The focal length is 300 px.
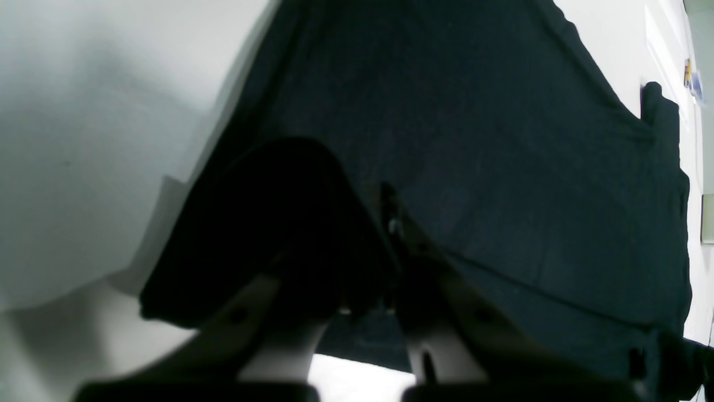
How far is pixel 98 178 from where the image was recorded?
4.65 inches

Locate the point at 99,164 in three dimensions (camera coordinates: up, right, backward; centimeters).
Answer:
(1.6, -10.4, -11.8)

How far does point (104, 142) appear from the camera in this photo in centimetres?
11.9

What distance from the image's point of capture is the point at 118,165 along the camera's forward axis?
0.399 feet

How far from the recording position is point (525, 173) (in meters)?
0.274

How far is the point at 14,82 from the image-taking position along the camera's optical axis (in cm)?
10.2

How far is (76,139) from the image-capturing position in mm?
114

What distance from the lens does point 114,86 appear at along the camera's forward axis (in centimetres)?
12.1

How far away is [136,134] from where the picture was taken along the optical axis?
125 mm
